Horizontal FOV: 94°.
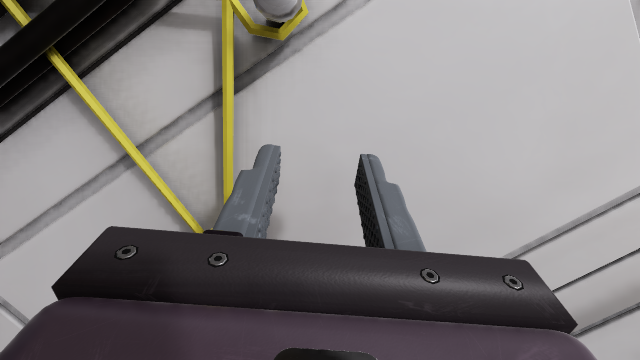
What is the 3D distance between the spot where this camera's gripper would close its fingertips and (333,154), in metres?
0.093

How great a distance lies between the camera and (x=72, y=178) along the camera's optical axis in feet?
0.837

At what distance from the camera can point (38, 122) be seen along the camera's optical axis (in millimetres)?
240

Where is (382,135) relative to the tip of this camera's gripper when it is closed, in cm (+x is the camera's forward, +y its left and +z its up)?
(8.7, -5.3, 2.9)

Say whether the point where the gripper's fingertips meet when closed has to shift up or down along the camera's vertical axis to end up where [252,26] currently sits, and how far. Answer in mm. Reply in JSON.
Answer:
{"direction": "up", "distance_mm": 96}

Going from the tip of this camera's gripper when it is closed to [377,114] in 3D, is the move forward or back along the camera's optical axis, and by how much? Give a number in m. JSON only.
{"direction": "forward", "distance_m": 0.081}

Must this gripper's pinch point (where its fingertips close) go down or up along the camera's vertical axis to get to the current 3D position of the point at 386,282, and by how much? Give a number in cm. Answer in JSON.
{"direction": "down", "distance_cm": 3.2}

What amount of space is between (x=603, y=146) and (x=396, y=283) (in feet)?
0.989

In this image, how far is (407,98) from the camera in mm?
242

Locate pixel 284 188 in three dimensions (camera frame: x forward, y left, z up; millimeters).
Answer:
(263, 31, -7)

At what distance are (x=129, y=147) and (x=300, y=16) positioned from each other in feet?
0.520

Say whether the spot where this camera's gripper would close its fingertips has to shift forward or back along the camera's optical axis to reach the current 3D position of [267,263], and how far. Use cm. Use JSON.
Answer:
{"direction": "back", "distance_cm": 9.4}

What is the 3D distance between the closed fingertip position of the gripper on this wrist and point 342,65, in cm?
10.8

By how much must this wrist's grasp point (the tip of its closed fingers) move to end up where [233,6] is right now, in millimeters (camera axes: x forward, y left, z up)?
(34, 57, 107)

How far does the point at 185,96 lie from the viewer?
0.776 feet

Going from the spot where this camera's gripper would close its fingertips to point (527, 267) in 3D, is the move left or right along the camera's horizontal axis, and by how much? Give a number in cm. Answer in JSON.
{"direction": "right", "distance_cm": 5.5}

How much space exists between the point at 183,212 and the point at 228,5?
15.9cm

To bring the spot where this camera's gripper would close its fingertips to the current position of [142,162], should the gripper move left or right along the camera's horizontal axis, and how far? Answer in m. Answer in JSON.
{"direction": "left", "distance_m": 0.136}

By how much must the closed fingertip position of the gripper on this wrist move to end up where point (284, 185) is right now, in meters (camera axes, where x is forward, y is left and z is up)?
(0.099, 0.031, -0.013)

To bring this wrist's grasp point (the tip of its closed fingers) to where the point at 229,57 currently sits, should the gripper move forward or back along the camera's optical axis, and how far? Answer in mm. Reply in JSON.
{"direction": "forward", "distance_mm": 44}
